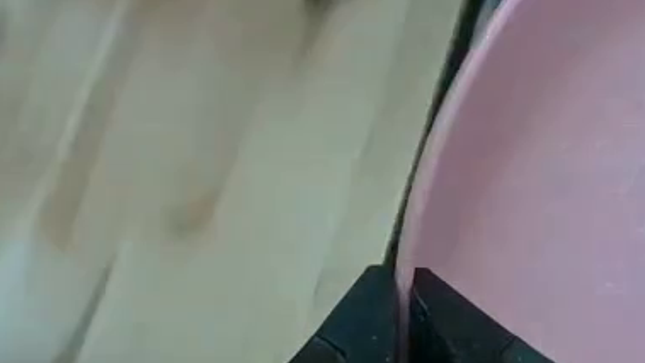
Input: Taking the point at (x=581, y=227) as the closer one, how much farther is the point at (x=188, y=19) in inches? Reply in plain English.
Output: It's 7.8 inches farther away.
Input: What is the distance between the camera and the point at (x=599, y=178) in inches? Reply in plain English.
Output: It's about 4.7 inches away.
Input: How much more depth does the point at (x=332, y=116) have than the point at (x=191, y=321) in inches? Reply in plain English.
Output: That's about 2.0 inches.
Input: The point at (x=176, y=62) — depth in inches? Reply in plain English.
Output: Maybe 12.3 inches.
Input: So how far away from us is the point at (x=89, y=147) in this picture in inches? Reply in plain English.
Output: Approximately 11.4 inches.
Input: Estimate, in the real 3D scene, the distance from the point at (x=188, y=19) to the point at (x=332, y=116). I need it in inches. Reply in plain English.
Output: Best guess: 4.4 inches.
